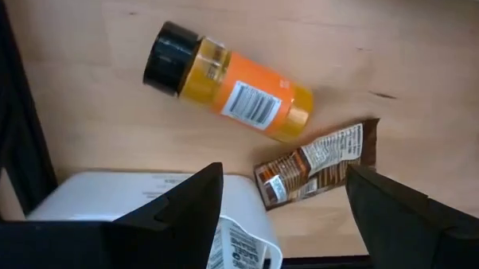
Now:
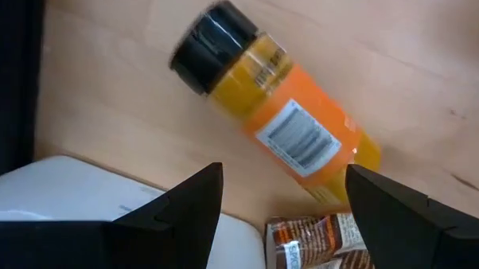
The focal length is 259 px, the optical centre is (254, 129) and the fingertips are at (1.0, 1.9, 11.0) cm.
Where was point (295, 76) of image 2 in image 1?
[235, 62]
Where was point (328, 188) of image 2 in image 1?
[284, 132]
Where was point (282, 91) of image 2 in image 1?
[229, 76]
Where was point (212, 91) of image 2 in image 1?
[181, 92]
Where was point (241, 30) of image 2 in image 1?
[186, 41]
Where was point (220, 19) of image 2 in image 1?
[168, 38]
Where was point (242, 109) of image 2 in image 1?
[206, 97]
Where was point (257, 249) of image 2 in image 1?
[254, 194]
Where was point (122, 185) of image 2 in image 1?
[135, 180]
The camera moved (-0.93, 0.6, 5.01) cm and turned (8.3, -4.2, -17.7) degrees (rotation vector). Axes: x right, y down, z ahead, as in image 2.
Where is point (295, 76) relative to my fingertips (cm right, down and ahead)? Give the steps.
Match in image 1: (235, 62)
Lens distortion: small
Without the rotation = (235, 62) rotated by (-8.3, 4.2, 17.7) degrees = (269, 101)
Disparity in x = 269 - 295 = -26 px
Pixels from centre = 269 - 254 = 15 px
Depth = (focal length * move right - pixels from centre * move ahead) / disparity = (259 * (-0.93) - 15 * 5.01) / (-26) = (-240.87 - 75.15) / (-26) = -316.02 / (-26) = 12.2 cm
Right of the camera = (x - centre x) * depth / focal length = (295 - 254) * 12.2 / 259 = 1.9 cm
Down from the camera = (y - centre y) * depth / focal length = (76 - 129) * 12.2 / 259 = -2.5 cm
Offset = (right, down, depth) - fingertips = (1.9, -2.5, 12.2) - (1.0, 1.9, 11.0) = (0.9, -4.4, 1.2) cm
Between the fingers? no
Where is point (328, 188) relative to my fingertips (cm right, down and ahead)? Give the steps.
Match in image 1: (284, 132)
Lens distortion: small
Without the rotation = (284, 132) rotated by (-8.3, 4.2, 17.7) degrees = (296, 182)
Disparity in x = 296 - 328 = -32 px
Pixels from centre = 296 - 254 = 42 px
Depth = (focal length * move right - pixels from centre * move ahead) / disparity = (259 * (-0.93) - 42 * 5.01) / (-32) = (-240.87 - 210.42) / (-32) = -451.29 / (-32) = 14.1 cm
Right of the camera = (x - centre x) * depth / focal length = (328 - 254) * 14.1 / 259 = 4.0 cm
Down from the camera = (y - centre y) * depth / focal length = (188 - 129) * 14.1 / 259 = 3.2 cm
Offset = (right, down, depth) - fingertips = (4.0, 3.2, 14.1) - (1.0, 1.9, 11.0) = (3.0, 1.3, 3.1) cm
Between the fingers? no
